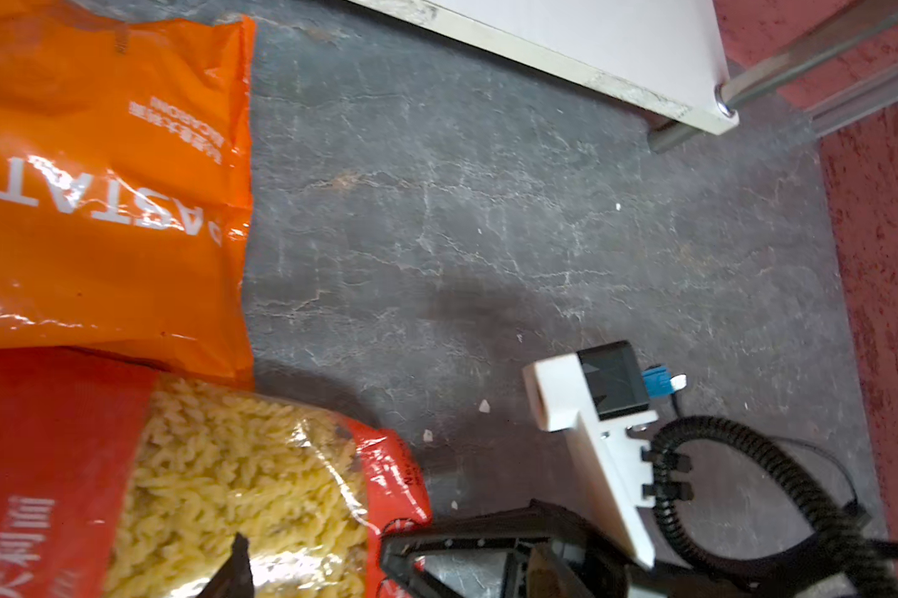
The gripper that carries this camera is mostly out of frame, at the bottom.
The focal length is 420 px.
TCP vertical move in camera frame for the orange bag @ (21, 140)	Up
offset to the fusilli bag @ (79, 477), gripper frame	Left: 11.4 cm, down: 2.8 cm and forward: 5.7 cm
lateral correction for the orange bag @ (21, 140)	Left
